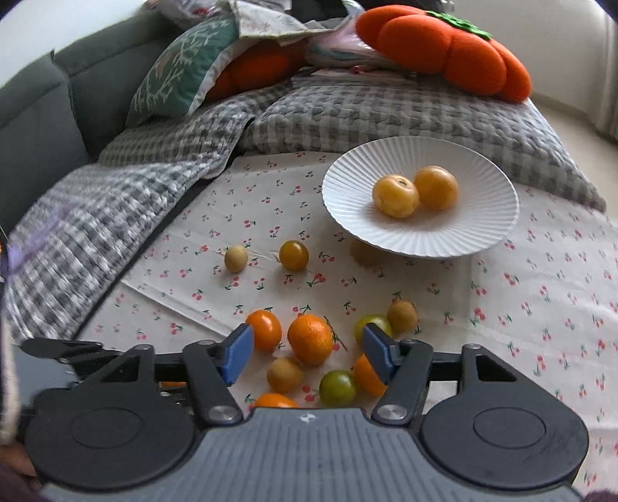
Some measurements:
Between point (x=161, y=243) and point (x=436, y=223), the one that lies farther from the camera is point (x=161, y=243).
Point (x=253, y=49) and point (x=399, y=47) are 33.3 centimetres apart.
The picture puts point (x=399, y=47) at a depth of 35.4 centimetres.
